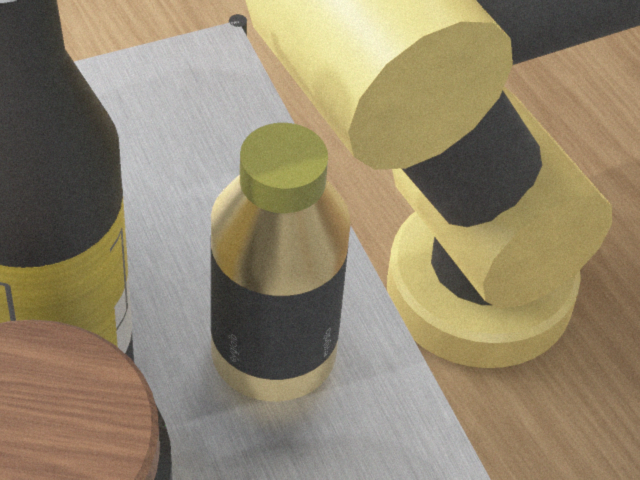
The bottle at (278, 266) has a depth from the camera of 21.5 inches.
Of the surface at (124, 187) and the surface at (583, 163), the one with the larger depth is the surface at (583, 163).
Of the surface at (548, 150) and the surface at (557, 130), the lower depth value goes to the surface at (548, 150).
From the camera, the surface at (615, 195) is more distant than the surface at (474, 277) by 6.6 inches.
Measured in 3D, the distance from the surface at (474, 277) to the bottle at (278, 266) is 15.0 inches.
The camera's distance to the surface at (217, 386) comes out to 24.1 inches.
